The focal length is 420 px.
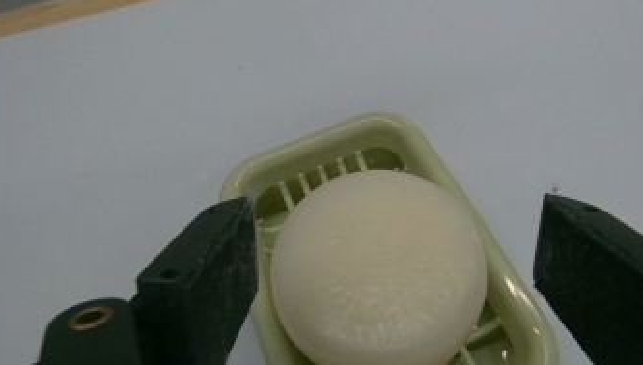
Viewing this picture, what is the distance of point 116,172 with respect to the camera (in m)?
0.22

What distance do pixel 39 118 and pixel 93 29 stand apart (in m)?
0.07

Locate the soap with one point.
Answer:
(379,273)

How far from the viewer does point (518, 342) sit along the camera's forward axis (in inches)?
4.97

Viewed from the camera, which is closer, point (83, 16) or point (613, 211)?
point (613, 211)

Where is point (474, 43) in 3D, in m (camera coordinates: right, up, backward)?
(0.087, 0.079, -0.235)

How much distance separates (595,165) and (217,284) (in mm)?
182

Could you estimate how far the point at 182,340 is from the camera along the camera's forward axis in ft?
0.22

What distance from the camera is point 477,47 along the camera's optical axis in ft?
0.77

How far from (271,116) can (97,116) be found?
0.325 ft

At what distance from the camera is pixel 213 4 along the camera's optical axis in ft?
0.93

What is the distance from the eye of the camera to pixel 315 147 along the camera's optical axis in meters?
0.17

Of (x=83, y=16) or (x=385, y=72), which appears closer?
(x=385, y=72)

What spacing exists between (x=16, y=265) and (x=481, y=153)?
22.1 cm

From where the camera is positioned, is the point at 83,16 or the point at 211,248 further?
the point at 83,16

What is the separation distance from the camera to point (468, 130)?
0.20 meters

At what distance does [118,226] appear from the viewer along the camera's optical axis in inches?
7.97

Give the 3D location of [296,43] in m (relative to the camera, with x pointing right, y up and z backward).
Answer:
(-0.014, 0.082, -0.254)
